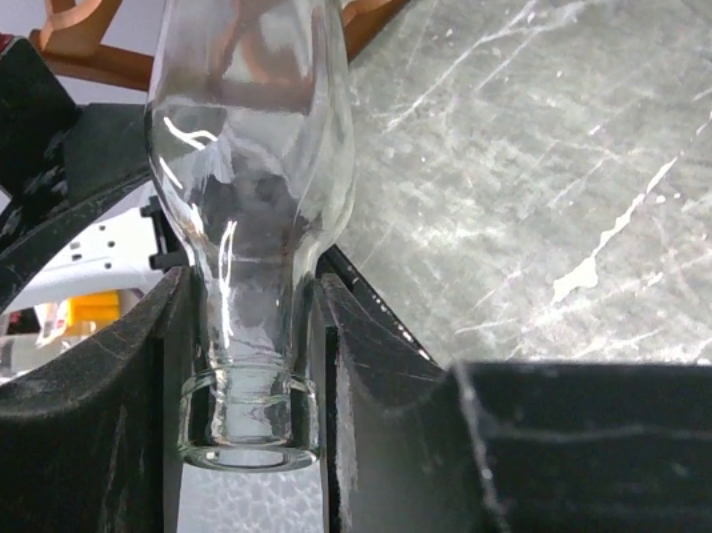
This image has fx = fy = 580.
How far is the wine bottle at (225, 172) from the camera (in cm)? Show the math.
True span ≈ 5.0 cm
Opposite edges: (155, 177), (353, 163)
Apparent span = √((353 - 155)² + (177 - 163)²) = 198 px
Depth = focal length × true span / apparent span = 580 × 5.0 / 198 = 14.6 cm
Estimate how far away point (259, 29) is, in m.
0.153
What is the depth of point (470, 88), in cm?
44.3
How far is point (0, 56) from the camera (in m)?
0.216
